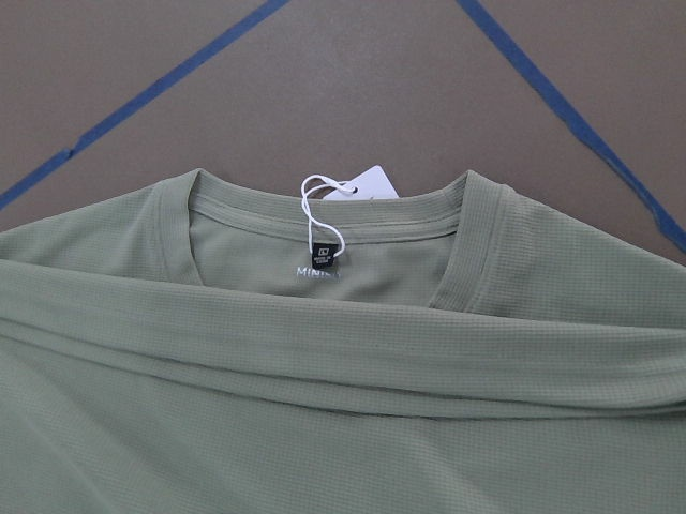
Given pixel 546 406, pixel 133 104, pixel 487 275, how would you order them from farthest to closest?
pixel 133 104 > pixel 487 275 > pixel 546 406

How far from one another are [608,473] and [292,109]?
0.26 meters

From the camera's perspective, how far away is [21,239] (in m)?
0.32

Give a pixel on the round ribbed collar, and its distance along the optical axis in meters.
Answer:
[477,246], 0.270 meters

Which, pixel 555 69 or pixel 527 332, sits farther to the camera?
pixel 555 69

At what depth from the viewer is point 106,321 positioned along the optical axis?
300 mm

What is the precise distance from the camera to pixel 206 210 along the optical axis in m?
0.30

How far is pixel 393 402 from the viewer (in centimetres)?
26.2

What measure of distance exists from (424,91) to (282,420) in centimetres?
20.7

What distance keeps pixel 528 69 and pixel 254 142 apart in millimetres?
168

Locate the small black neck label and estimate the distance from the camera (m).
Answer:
(323,258), 0.286 m

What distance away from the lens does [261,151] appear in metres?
0.30

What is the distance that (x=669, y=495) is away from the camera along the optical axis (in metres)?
0.23

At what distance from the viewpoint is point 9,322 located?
0.31 metres

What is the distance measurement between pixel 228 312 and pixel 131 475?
0.11 meters

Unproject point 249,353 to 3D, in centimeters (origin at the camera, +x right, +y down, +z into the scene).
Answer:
(-5.3, 5.5, 27.8)

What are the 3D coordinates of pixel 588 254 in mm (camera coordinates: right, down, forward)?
(128, -1, 260)

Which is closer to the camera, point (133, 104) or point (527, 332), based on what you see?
point (527, 332)

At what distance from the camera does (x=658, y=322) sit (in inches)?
9.72
